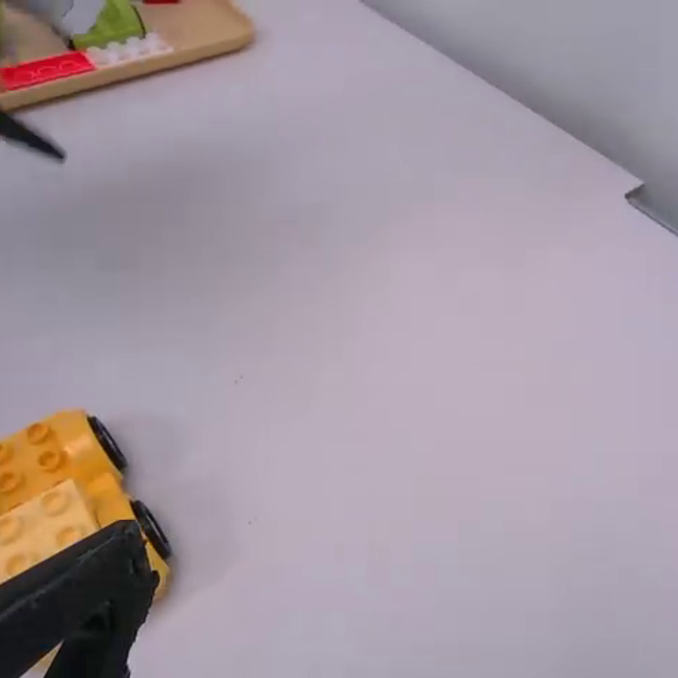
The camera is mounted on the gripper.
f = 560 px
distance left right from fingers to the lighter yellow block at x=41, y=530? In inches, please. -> 5.2 inches to the left
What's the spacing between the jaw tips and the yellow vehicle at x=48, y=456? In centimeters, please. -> 20.3 centimeters
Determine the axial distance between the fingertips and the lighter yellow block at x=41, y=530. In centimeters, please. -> 7.5 centimeters
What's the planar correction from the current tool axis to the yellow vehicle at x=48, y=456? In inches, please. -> 6.0 inches to the left, 2.7 inches down
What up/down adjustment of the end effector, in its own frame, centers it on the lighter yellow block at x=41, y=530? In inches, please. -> 2.8 inches down
